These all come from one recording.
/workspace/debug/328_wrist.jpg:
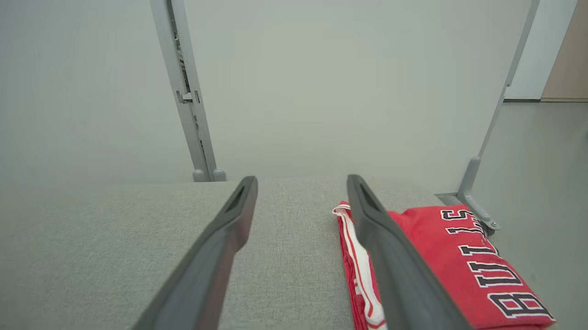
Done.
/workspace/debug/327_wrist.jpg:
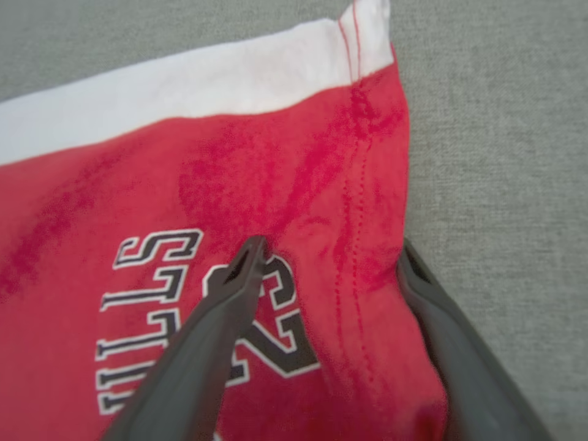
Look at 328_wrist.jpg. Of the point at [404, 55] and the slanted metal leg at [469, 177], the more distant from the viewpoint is the slanted metal leg at [469, 177].
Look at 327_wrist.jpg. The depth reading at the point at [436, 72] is 10.9cm.
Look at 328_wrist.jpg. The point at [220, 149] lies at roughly 75.2cm from the camera.
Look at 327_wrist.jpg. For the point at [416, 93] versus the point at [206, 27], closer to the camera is the point at [416, 93].
